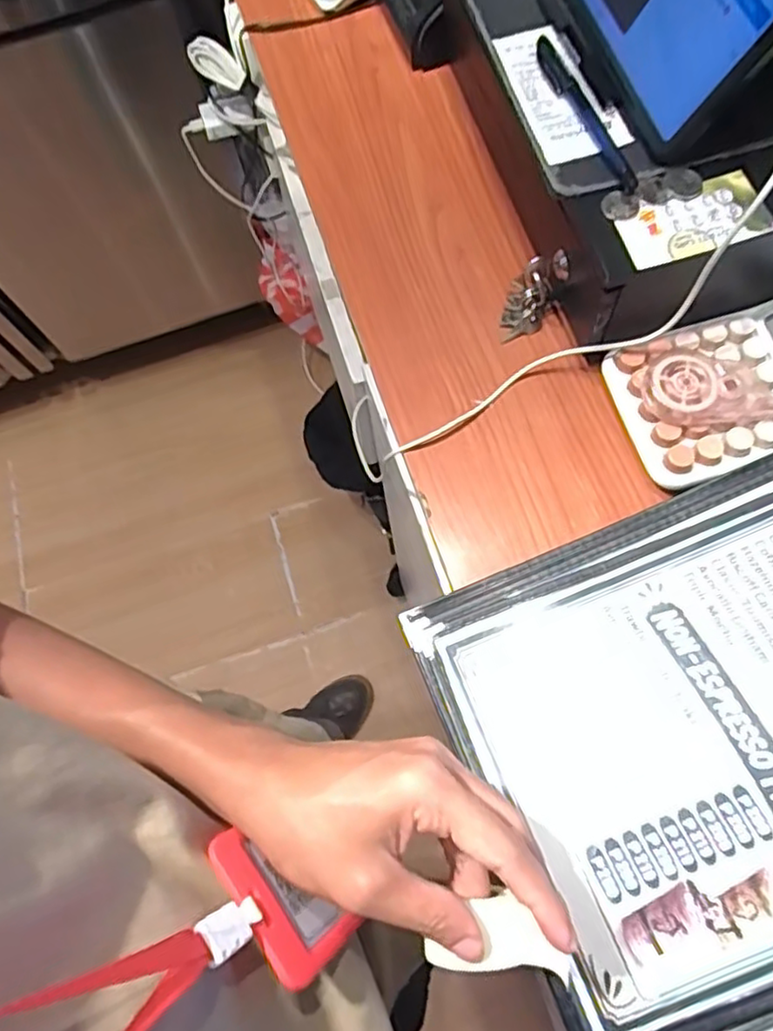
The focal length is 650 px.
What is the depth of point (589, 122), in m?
0.413
